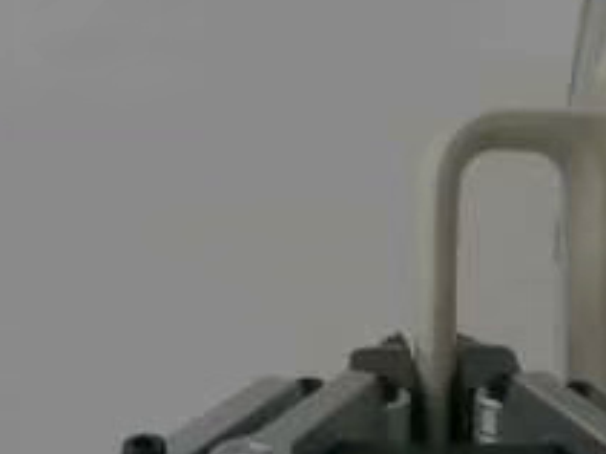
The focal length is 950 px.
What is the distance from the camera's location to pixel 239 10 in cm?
58.3

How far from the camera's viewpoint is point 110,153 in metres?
0.604

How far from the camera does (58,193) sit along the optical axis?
24.10 inches

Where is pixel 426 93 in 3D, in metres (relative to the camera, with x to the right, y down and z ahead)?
(0.076, -0.082, 0.569)

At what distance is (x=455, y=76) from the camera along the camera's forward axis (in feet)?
1.855

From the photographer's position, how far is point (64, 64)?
0.603m

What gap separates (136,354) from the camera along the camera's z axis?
614mm

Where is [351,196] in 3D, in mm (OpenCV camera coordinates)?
(31, -19, 583)

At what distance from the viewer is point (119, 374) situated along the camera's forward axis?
0.617 m

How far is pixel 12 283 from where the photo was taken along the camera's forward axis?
622 millimetres

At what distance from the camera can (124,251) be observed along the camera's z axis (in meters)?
0.609
